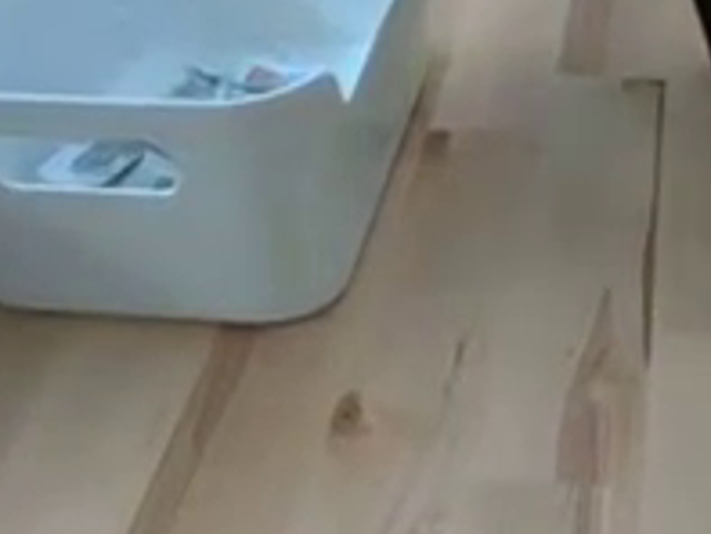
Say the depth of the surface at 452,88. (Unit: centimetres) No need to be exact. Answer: 47 cm
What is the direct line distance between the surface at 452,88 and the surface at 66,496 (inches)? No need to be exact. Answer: 9 in
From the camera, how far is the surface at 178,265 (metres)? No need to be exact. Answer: 0.36 m
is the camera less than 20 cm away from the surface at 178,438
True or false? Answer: False
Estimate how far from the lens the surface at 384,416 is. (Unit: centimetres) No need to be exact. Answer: 33 cm
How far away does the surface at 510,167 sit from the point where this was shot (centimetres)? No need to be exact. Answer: 42 cm
